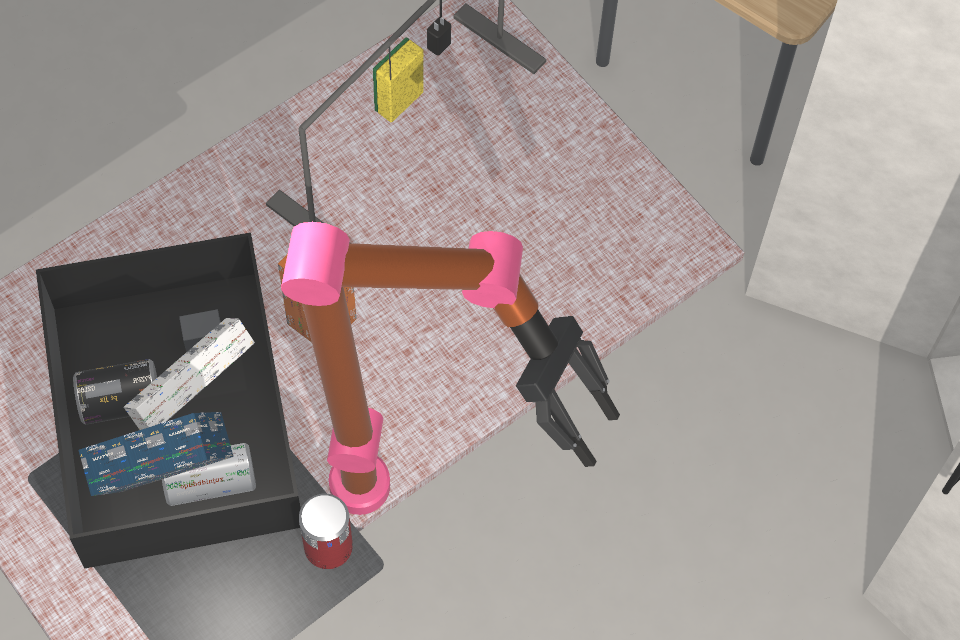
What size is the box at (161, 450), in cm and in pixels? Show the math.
Actual size ≈ 19.0 cm
Edge pixels: (85, 475), (225, 431)
Size in pixels = sqrt((225 - 85)^2 + (475 - 431)^2) = 147 px
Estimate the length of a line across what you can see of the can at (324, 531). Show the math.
Actual size ≈ 6.4 cm
Edge pixels: (301, 534), (350, 528)
Size in pixels = sqrt((350 - 301)^2 + (534 - 528)^2) = 49 px
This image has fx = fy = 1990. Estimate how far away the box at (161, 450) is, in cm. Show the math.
Depth = focal length * actual size / size in pixels = 1990 * 19.0 / 147 = 257.2 cm
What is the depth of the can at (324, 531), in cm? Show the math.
Depth = focal length * actual size / size in pixels = 1990 * 6.4 / 49 = 259.9 cm
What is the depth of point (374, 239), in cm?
291.1
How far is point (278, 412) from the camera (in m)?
2.785
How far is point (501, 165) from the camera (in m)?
2.969
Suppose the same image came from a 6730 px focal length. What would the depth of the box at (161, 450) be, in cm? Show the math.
Depth = focal length * actual size / size in pixels = 6730 * 19.0 / 147 = 869.9 cm
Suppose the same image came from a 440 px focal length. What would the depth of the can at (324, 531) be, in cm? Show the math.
Depth = focal length * actual size / size in pixels = 440 * 6.4 / 49 = 57.5 cm
